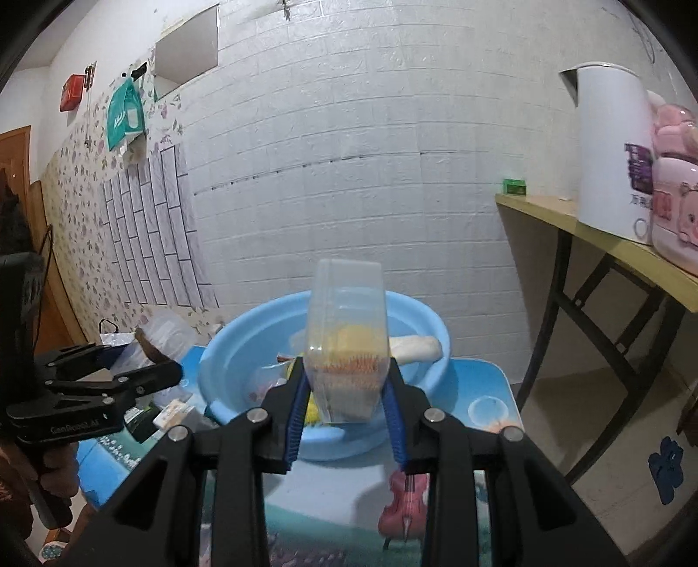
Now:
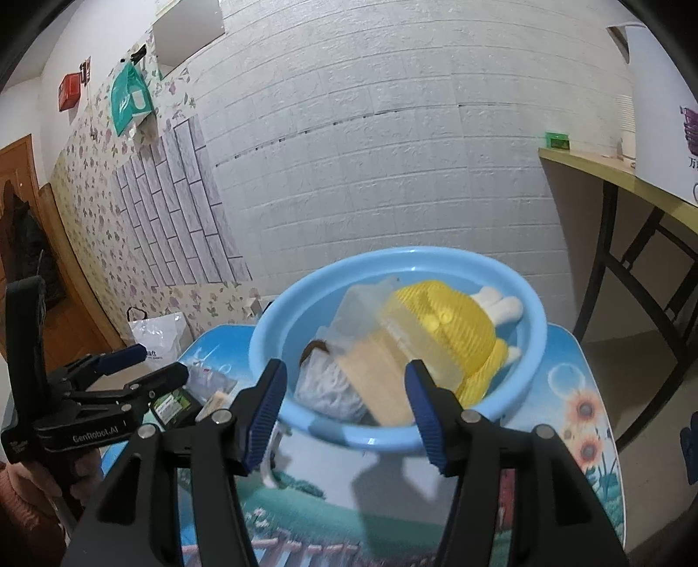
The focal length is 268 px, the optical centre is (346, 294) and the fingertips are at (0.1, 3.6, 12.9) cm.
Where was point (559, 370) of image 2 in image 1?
[481, 403]
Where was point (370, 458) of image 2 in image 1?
[301, 466]
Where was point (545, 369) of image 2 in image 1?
[466, 402]
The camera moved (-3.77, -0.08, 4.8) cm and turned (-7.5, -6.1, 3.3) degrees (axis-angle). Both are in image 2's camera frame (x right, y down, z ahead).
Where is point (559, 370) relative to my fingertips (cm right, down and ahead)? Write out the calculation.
Same point in image 1: (481, 403)
Lens distortion: too large to triangulate
Depth ~ 21.4 cm
Right of the camera ~ 23.1 cm
Down from the camera ~ 8.3 cm
Offset = (right, down, depth) - fingertips = (23.1, 8.3, 21.4) - (0.1, 3.6, 12.9) = (23.0, 4.7, 8.5) cm
Would the fingertips close on that exact spot? no
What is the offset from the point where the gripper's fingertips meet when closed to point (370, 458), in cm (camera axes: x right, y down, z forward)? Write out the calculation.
Same point in image 1: (301, 466)
Lens distortion: too large to triangulate
Depth ~ 19.9 cm
Right of the camera ~ 2.0 cm
Down from the camera ~ 14.1 cm
Offset = (right, down, depth) - fingertips = (2.0, 14.1, 19.9) - (0.1, 3.6, 12.9) = (1.9, 10.5, 7.0) cm
Would the fingertips close on that exact spot? no
